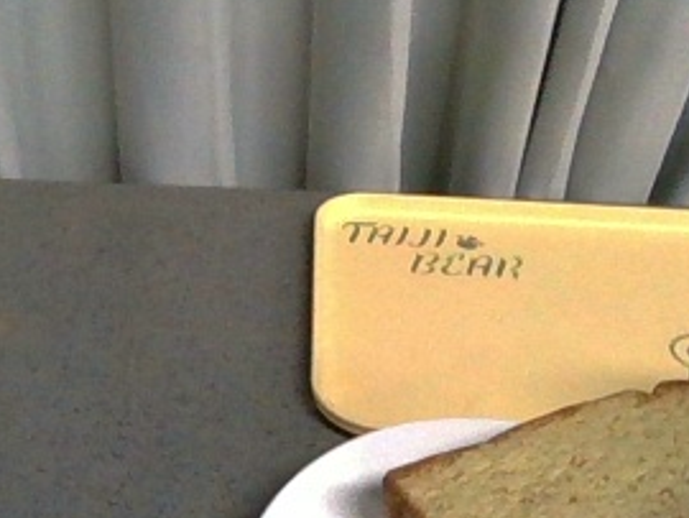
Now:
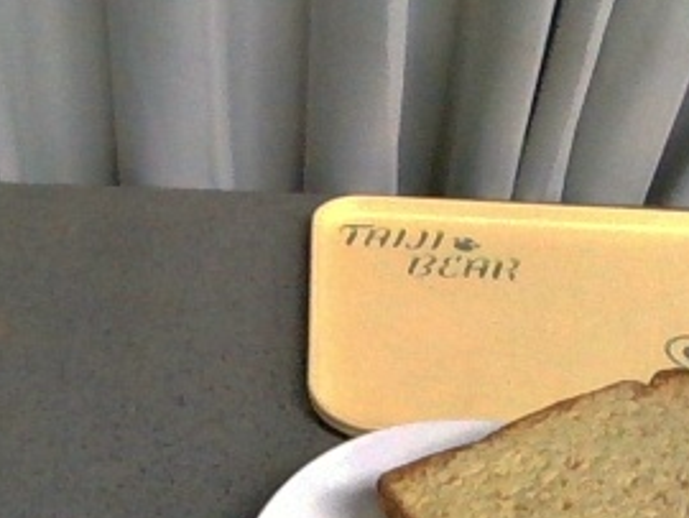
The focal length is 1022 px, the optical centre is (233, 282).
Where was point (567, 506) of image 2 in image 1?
[574, 499]
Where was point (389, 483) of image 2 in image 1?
[395, 479]
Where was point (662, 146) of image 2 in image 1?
[665, 146]
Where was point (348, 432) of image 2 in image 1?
[351, 430]
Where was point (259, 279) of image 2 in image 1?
[261, 277]
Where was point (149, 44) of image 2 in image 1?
[152, 42]
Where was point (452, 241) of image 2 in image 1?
[456, 239]
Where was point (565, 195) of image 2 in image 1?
[568, 193]
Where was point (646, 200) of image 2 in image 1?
[650, 198]
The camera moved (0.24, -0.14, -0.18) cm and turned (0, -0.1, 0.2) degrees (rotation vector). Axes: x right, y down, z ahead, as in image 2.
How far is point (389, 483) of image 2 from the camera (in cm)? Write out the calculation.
Same point in image 1: (395, 479)
Lens distortion: small
Without the rotation = (395, 479) rotated by (0, 0.1, -0.2) degrees = (398, 478)
Shift in x = 398 - 389 = 9 px, too small to triangulate
Depth ≈ 36.6 cm
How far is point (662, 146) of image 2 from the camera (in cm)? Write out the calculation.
Same point in image 1: (665, 146)
Lens distortion: small
Without the rotation = (665, 146) rotated by (0, 0.1, -0.2) degrees = (667, 144)
Shift in x = 667 - 662 = 5 px, too small to triangulate
Depth ≈ 66.0 cm
